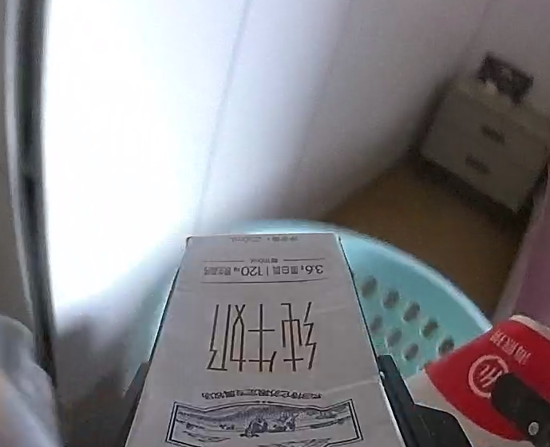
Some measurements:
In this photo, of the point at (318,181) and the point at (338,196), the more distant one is the point at (338,196).
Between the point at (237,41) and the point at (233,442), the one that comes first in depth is the point at (233,442).
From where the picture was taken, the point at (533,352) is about 19 centimeters away.
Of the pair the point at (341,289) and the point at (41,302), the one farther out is the point at (41,302).
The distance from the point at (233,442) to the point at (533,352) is 16 centimeters.
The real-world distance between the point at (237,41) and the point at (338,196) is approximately 94 centimeters.
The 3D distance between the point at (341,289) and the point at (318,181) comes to 125 centimeters.
